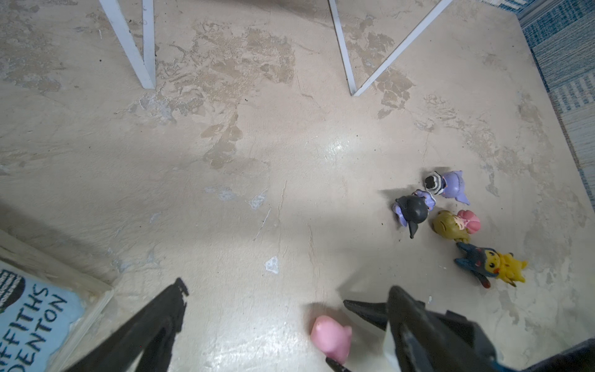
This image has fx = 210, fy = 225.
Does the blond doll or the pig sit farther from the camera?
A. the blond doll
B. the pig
A
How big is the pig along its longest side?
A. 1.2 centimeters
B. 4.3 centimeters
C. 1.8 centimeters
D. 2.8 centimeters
B
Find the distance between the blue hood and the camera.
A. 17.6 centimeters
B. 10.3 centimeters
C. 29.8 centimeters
C
